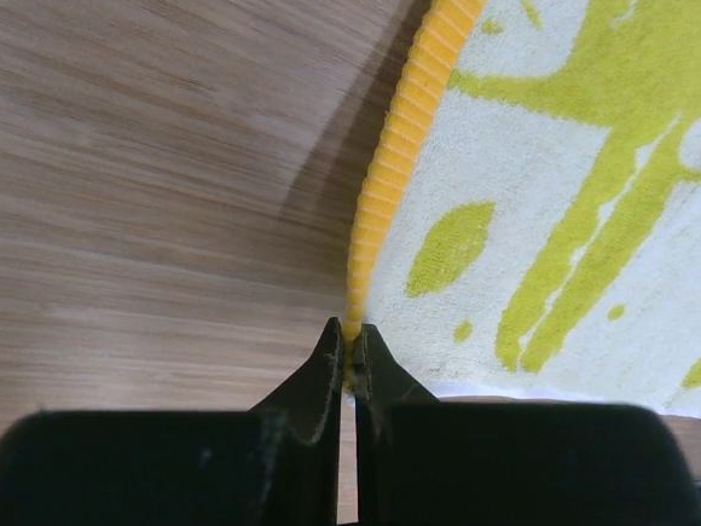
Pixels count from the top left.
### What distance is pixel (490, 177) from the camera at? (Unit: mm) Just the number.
157

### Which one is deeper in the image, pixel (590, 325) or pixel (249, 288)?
pixel (590, 325)

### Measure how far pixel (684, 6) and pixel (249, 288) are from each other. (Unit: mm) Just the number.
164

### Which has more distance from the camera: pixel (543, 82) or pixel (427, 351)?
pixel (427, 351)

